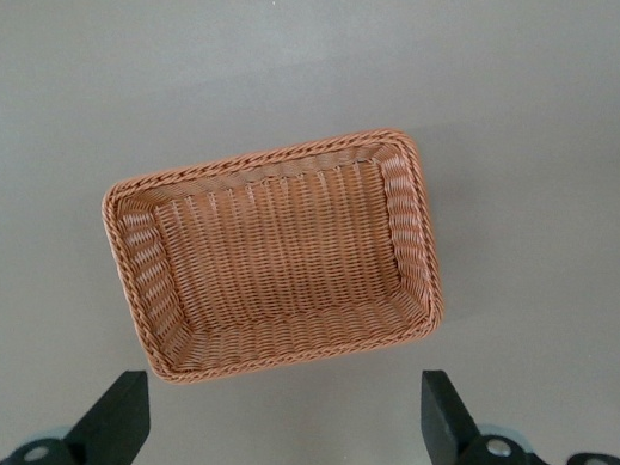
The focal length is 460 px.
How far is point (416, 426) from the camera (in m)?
0.614
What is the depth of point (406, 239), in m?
0.540
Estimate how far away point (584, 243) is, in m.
0.571
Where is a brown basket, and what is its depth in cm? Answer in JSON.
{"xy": [286, 255], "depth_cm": 56.5}
